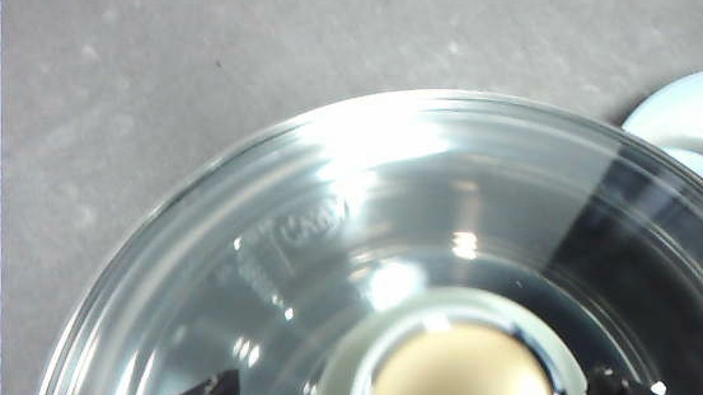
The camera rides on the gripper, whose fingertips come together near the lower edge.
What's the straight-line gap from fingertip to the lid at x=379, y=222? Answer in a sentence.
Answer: The lid at x=379, y=222 lies roughly 11.1 centimeters from the fingertips.
